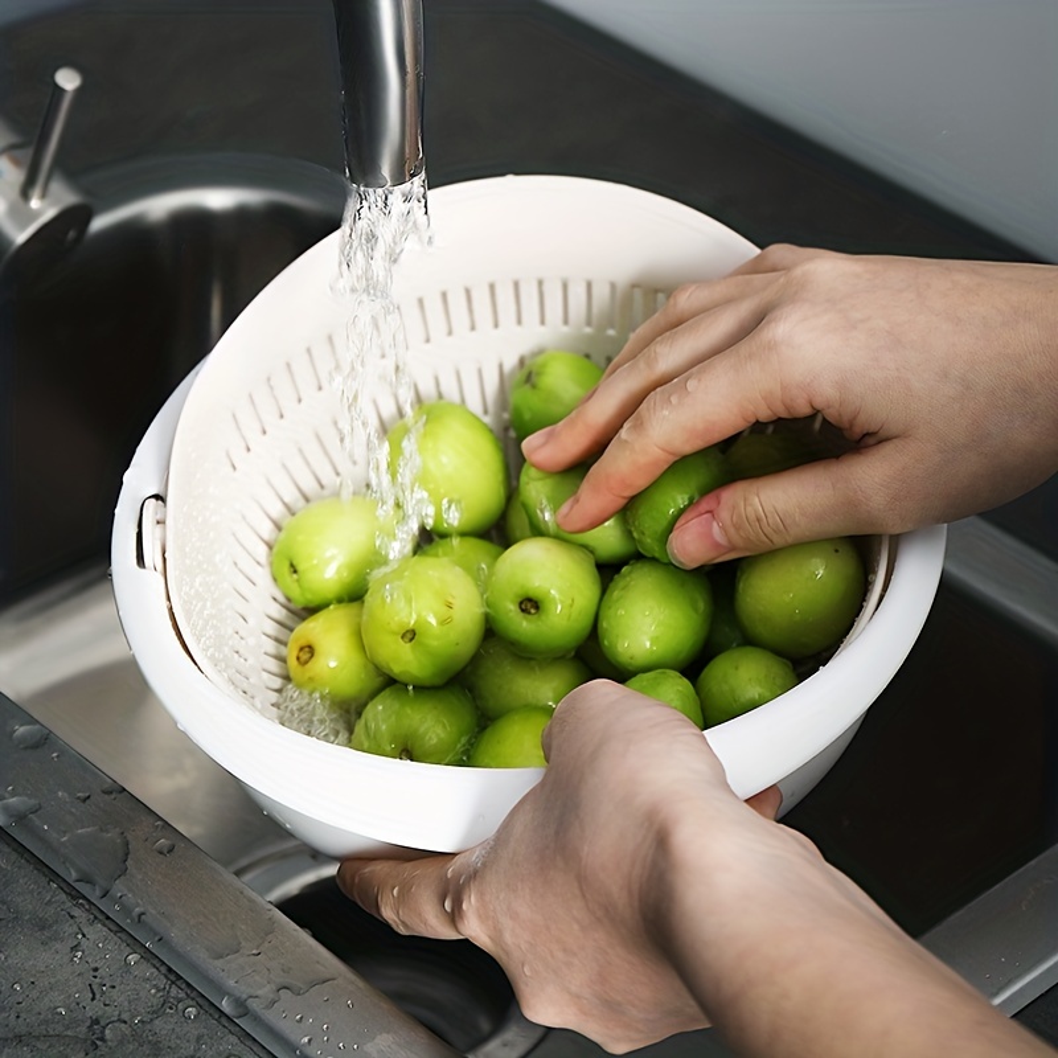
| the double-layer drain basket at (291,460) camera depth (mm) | 608 |
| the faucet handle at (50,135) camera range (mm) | 696 |
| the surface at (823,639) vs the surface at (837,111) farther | surface at (837,111) |
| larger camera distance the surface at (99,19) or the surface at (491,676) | surface at (99,19) |
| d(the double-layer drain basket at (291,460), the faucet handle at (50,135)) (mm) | 176 |
